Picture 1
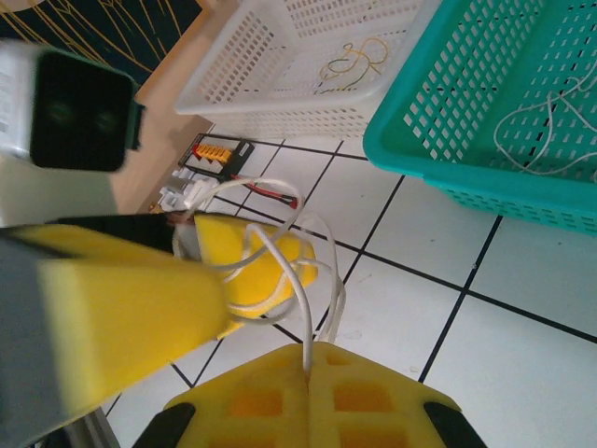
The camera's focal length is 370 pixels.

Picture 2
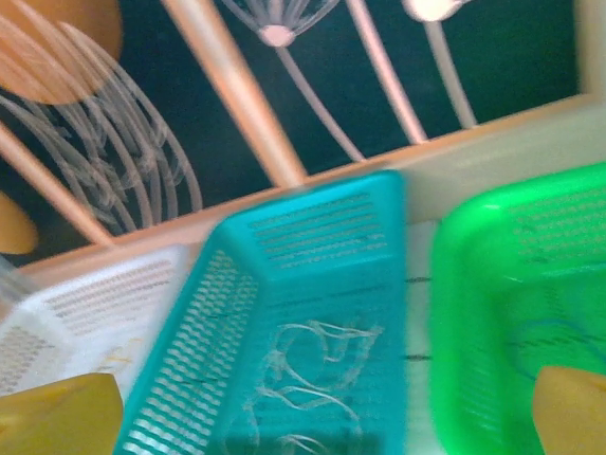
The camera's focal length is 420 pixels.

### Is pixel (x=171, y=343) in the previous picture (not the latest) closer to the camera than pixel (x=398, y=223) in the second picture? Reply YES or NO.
YES

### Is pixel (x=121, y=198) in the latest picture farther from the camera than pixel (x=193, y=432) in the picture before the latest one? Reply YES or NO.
YES

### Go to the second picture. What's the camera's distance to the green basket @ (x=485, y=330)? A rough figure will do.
35 centimetres

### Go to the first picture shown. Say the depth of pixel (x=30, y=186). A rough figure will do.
14 centimetres

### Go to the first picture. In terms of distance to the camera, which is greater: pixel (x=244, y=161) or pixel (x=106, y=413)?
pixel (x=244, y=161)

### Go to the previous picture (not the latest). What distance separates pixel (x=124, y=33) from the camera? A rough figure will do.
59 centimetres

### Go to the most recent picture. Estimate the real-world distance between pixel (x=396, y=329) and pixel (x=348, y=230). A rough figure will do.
22 centimetres

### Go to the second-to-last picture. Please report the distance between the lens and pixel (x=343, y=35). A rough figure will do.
54 centimetres

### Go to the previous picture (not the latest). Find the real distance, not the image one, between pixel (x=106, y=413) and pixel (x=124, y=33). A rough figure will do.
56 centimetres

